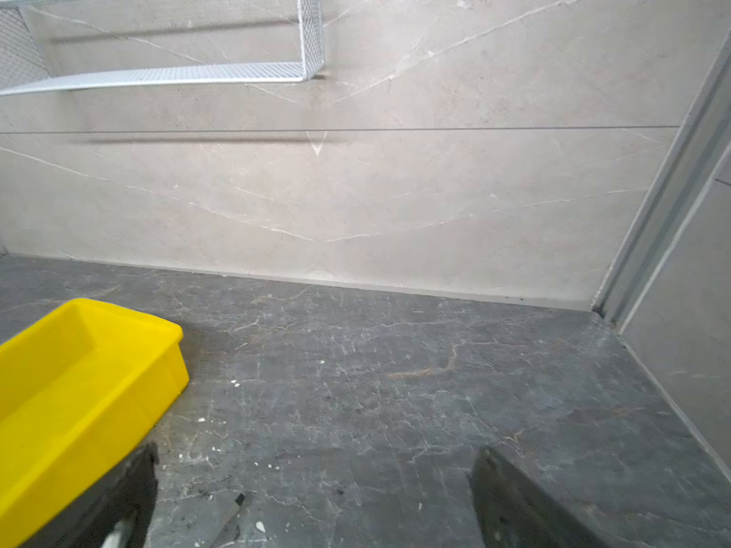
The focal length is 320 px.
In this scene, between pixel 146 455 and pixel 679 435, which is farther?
pixel 679 435

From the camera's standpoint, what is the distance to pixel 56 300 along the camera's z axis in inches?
18.22

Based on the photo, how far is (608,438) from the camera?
1.177 feet

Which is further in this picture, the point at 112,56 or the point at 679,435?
the point at 112,56

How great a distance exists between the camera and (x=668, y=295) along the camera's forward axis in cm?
47.3

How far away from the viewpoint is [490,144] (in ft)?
1.488

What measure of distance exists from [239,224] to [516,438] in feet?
1.562

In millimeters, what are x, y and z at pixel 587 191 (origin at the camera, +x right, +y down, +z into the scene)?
(288, -103, 478)

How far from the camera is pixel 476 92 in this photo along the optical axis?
42.4cm

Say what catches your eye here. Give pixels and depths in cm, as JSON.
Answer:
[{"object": "bin", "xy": [169, 382], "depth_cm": 32.3}]

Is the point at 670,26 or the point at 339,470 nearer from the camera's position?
the point at 339,470

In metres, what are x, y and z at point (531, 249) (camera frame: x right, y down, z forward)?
(0.241, -0.034, 0.523)

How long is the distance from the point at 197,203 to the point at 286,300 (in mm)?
225

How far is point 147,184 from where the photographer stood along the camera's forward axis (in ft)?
1.669

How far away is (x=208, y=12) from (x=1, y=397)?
482 millimetres

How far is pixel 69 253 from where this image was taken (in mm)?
596

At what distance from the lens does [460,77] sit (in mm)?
417

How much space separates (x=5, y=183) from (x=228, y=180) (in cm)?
47.3
